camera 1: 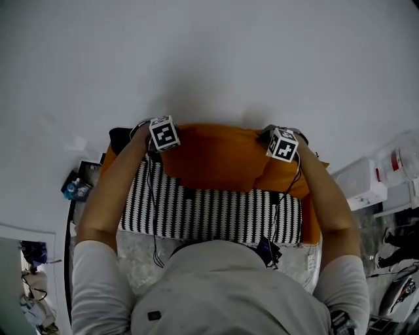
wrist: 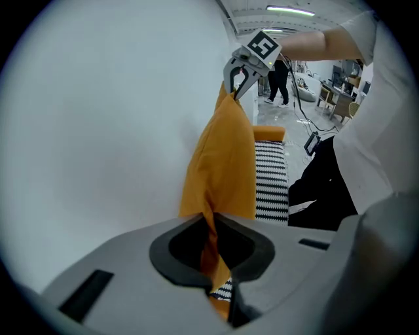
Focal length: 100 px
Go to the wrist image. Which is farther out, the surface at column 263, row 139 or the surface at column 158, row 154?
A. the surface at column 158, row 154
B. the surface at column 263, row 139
B. the surface at column 263, row 139
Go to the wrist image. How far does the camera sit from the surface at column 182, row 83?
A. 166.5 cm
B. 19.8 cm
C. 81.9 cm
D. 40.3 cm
D. 40.3 cm
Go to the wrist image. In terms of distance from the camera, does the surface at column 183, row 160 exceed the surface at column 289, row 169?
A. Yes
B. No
B. No
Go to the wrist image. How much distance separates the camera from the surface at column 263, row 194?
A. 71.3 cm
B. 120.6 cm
A. 71.3 cm
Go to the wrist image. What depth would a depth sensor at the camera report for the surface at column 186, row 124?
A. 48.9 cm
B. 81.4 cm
A. 48.9 cm
